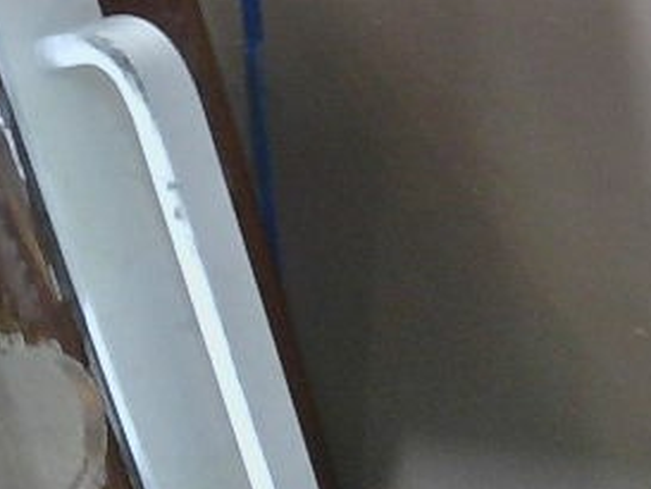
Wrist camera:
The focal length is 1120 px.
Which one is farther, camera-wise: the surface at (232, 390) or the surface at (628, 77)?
surface at (628, 77)
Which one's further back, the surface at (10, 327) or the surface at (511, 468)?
surface at (511, 468)
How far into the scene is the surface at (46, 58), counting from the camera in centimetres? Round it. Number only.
26
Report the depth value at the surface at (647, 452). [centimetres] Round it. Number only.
39
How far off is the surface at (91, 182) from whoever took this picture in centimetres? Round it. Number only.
27
